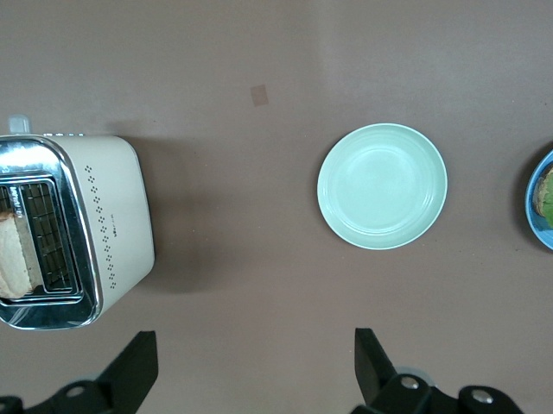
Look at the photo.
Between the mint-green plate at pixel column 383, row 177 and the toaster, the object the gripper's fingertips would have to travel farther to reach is the mint-green plate.
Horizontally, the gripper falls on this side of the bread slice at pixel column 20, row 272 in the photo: right
